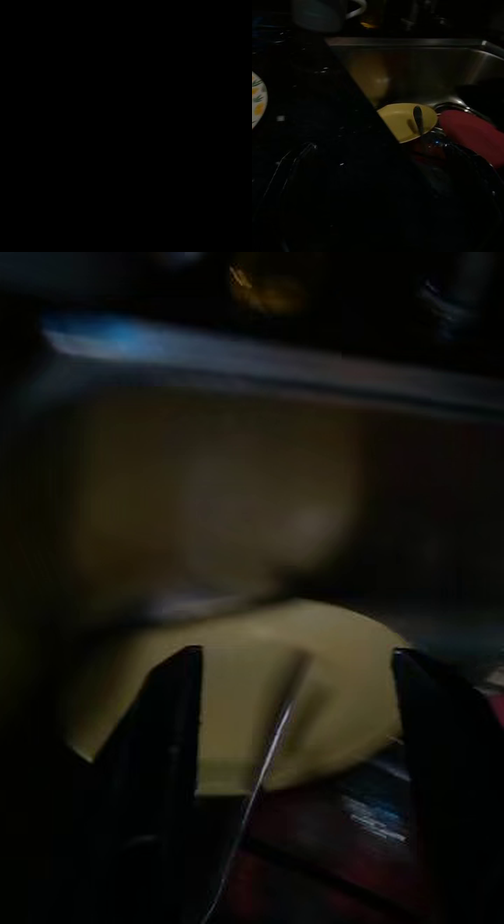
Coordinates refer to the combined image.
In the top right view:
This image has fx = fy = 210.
> Which has the larger distance to the camera, pixel (319, 25) or pixel (445, 51)?
Pixel (445, 51)
> Can you tell how far pixel (279, 111) is from the camera?
21.8 centimeters
> How far does pixel (296, 41) sit from pixel (417, 38)?
31.4 centimeters
> Quick sanity check: pixel (417, 38) more than 30 centimeters out from the camera?
Yep
> Which of these is closer to the viewer: pixel (328, 20) or pixel (254, 85)?
Pixel (254, 85)
> How far is pixel (296, 41) from where the picture was taken?
35.8 centimeters
